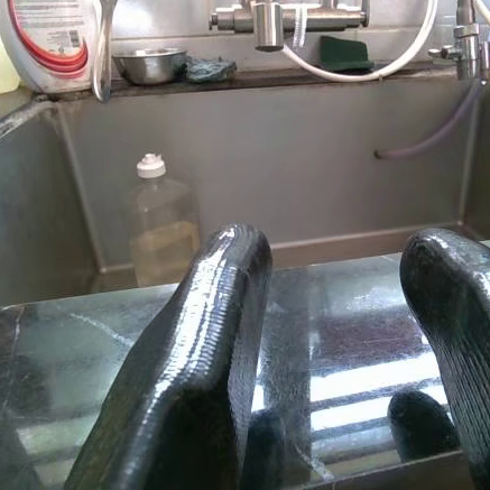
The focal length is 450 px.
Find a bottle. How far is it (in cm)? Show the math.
Position in the image: (164, 214)
Edges: (131, 220), (196, 220)
Apparent size = 196 - 131 = 65 px
Actual size ≈ 7.2 cm
Depth = focal length × actual size / apparent size = 450 × 7.2 / 65 = 49.8 cm
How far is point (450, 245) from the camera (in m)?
0.09
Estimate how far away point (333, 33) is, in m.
0.58
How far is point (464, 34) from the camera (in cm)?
43.8
